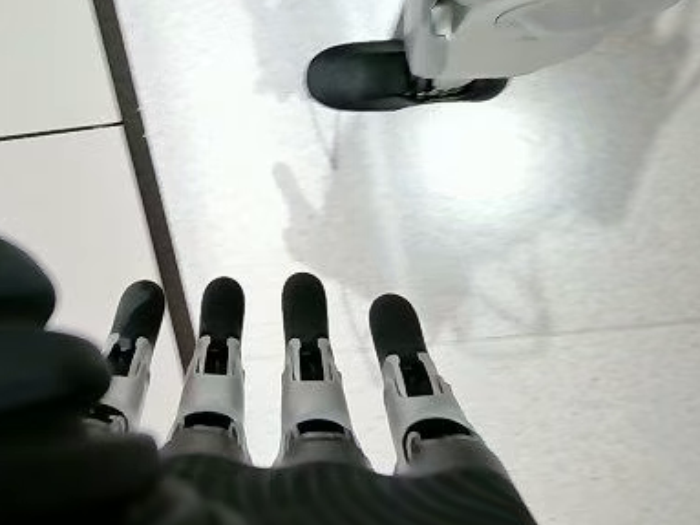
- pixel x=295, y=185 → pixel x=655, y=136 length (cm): 30.7
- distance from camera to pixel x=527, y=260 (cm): 57.1
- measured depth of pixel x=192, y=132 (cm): 57.6
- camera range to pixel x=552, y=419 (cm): 60.8
